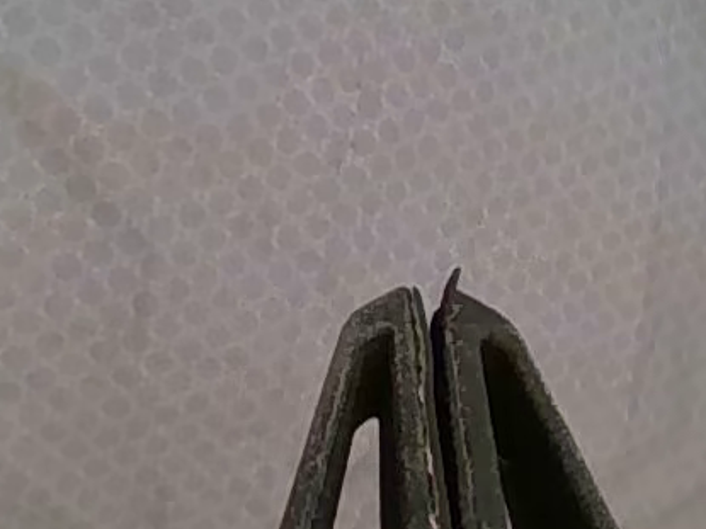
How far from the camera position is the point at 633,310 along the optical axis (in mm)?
313

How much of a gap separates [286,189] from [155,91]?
0.123ft

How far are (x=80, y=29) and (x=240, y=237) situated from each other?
0.057 metres

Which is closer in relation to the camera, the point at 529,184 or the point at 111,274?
the point at 111,274

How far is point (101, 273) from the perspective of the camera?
0.817ft

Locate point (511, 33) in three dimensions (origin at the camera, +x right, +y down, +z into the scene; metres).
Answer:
(0.039, -0.057, 0.284)

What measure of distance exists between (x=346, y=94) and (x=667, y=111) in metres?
0.100

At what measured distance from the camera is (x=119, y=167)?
9.69 inches

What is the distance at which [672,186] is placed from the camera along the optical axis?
31.4 centimetres

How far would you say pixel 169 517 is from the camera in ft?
0.900

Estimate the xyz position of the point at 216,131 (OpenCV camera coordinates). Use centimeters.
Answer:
(-3.1, -2.9, 25.3)

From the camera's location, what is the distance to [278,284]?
0.863ft

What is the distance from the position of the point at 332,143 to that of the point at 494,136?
45mm

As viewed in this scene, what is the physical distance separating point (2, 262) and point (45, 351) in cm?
2.3

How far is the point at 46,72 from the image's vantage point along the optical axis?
9.34 inches

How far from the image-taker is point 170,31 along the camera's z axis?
9.72 inches

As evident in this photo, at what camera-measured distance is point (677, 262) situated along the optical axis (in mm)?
318

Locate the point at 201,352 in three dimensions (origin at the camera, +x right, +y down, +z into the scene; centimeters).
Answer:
(-3.6, 2.1, 26.2)

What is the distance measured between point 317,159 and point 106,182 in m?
0.049
